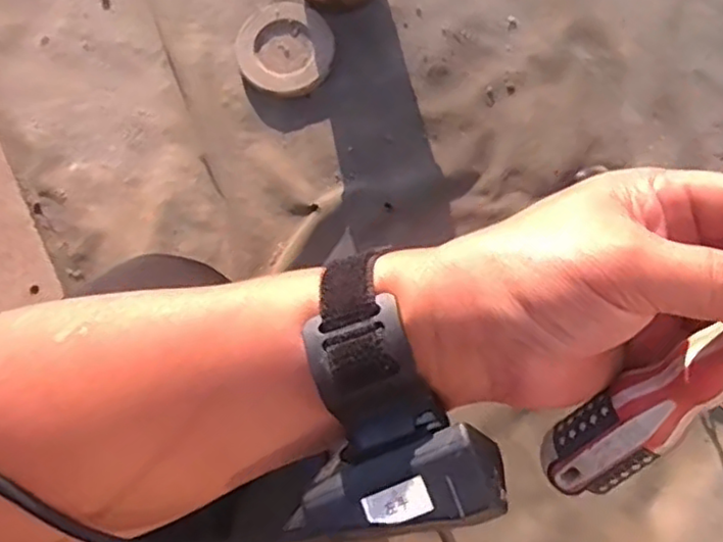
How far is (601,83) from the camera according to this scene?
2.543 feet

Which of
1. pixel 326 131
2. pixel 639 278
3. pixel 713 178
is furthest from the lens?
pixel 326 131

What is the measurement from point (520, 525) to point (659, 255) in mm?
611

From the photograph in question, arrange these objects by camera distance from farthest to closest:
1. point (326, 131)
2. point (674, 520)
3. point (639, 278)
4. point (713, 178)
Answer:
point (326, 131)
point (674, 520)
point (713, 178)
point (639, 278)

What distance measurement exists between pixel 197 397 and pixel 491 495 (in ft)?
0.357

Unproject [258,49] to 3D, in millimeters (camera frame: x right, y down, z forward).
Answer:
(-126, -283, 890)

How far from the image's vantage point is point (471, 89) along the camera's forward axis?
0.842m

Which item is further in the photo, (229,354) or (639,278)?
(229,354)

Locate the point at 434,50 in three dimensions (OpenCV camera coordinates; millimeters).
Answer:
(97, -285, 868)

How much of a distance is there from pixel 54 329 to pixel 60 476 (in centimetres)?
5.2

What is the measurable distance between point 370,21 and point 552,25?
236 mm

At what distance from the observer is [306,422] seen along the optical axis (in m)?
0.257

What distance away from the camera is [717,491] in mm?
696

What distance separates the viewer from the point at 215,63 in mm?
894

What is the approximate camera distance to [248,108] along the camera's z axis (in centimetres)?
88.7

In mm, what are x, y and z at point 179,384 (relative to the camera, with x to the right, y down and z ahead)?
(-63, 40, 251)

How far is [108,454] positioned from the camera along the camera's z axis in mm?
257

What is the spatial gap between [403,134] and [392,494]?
65.3 cm

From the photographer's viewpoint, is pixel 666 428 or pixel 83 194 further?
pixel 83 194

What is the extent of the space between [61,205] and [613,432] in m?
0.791

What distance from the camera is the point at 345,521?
0.243m

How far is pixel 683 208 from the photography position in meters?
0.235
